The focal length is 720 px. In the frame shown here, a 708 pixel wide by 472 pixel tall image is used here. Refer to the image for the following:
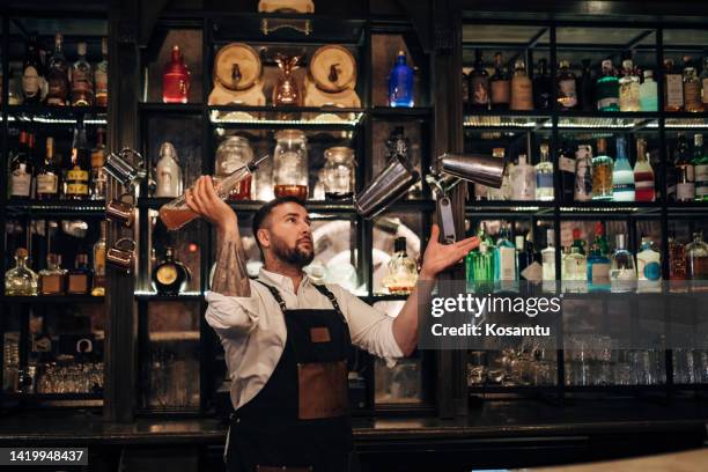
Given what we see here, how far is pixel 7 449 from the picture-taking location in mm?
2773

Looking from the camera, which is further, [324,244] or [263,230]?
[324,244]

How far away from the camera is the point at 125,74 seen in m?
3.08

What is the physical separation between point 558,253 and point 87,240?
224 centimetres

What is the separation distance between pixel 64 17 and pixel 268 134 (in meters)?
1.04

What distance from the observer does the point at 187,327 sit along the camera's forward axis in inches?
131

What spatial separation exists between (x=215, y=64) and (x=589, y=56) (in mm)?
1913

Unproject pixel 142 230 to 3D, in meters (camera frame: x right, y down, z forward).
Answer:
(-0.95, -0.02, 3.24)

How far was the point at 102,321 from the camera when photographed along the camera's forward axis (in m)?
3.48

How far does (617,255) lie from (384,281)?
3.88 ft

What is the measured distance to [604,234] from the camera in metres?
3.67

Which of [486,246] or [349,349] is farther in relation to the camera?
[486,246]

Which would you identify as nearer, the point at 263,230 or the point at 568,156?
the point at 263,230

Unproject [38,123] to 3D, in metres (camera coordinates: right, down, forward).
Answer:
(-1.48, -0.53, 3.41)

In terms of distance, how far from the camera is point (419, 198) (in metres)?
3.32

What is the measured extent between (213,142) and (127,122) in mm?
449

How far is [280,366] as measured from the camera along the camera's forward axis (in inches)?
95.6

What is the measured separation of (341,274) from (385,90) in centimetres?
92

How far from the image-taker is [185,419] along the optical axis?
305cm

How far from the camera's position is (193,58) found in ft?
11.2

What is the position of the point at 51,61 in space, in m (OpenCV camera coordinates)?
(-1.40, -0.81, 3.36)
